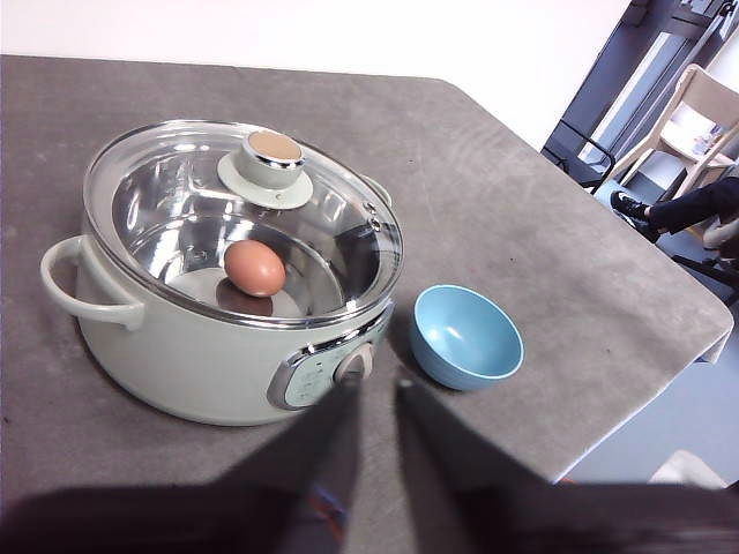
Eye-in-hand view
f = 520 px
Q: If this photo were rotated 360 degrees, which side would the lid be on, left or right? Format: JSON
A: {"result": "left"}
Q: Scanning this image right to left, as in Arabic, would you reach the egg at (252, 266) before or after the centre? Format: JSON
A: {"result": "after"}
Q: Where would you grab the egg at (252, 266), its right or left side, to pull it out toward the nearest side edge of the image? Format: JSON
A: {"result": "left"}
